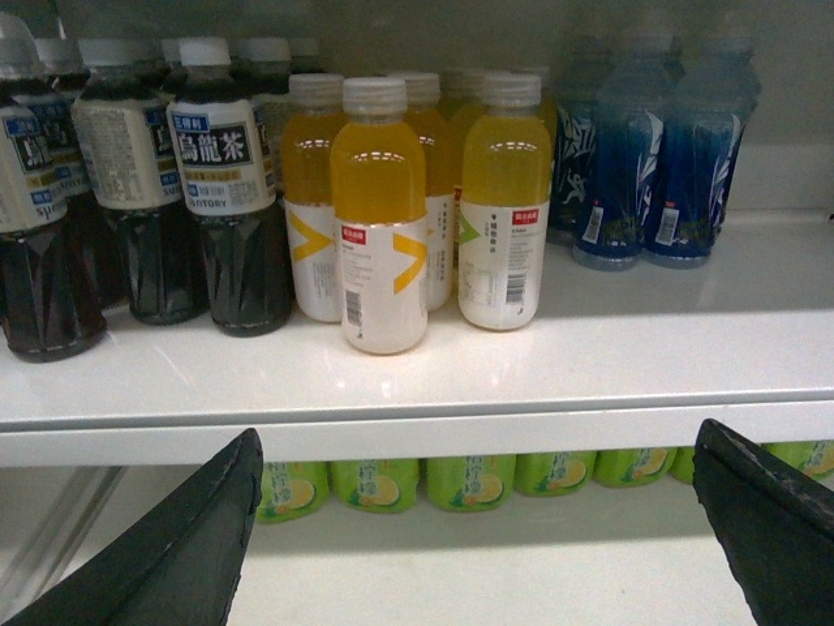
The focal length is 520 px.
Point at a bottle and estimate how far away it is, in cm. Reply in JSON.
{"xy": [378, 162], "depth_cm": 32.4}
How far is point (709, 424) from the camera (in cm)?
9.7
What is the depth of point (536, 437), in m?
0.347
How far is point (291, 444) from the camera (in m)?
0.337
